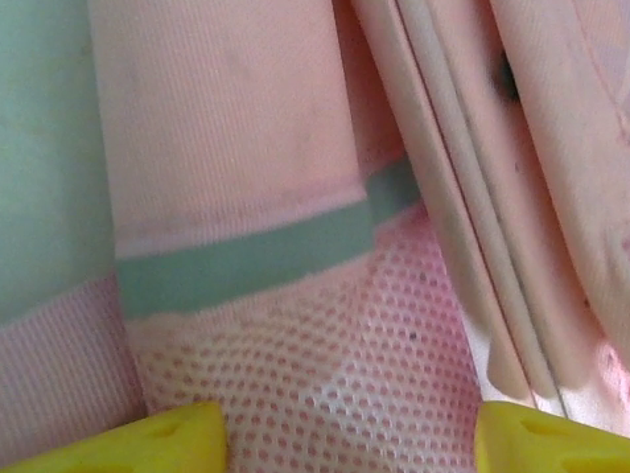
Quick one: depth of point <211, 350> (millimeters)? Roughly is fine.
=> 88mm from the camera.
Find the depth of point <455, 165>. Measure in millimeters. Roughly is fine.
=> 95mm, roughly.
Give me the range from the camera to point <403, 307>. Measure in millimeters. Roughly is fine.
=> The depth is 103mm.
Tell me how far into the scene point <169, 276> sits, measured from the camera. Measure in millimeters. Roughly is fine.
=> 86mm or so.
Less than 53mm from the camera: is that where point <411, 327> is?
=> No.
